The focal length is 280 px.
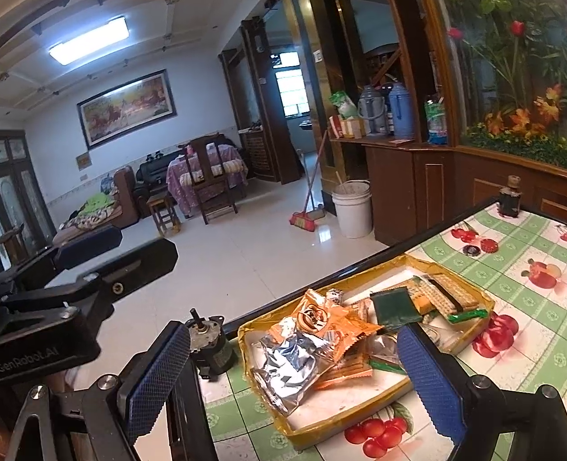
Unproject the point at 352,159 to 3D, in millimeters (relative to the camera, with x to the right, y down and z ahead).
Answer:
(555, -583, 2160)

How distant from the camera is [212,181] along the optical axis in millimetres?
3137

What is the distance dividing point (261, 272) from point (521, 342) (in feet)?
5.969

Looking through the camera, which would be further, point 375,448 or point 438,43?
point 438,43

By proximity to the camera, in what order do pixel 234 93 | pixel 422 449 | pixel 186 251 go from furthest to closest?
1. pixel 234 93
2. pixel 186 251
3. pixel 422 449

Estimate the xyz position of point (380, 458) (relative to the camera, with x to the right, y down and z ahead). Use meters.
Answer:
(0.090, 0.213, 0.183)

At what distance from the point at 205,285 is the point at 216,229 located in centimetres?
109.6

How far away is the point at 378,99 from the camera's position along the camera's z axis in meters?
1.554

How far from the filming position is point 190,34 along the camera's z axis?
3628 millimetres

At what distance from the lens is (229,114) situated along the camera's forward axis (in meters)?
4.955

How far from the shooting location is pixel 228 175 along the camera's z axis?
3.307 metres

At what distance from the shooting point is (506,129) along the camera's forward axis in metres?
0.954

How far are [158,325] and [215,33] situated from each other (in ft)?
15.438

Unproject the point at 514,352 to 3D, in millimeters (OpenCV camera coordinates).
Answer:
(284, 145, 226)

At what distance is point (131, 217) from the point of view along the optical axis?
13.276 feet

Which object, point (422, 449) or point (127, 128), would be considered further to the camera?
point (127, 128)

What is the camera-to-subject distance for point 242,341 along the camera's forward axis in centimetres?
33.2

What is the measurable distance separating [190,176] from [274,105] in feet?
5.196

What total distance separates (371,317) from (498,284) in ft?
0.758

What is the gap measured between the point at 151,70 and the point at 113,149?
63.56 inches

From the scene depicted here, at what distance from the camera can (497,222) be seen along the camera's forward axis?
1.613 feet

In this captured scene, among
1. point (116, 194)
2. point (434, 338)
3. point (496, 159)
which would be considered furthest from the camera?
point (116, 194)

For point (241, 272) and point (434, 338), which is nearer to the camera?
point (434, 338)
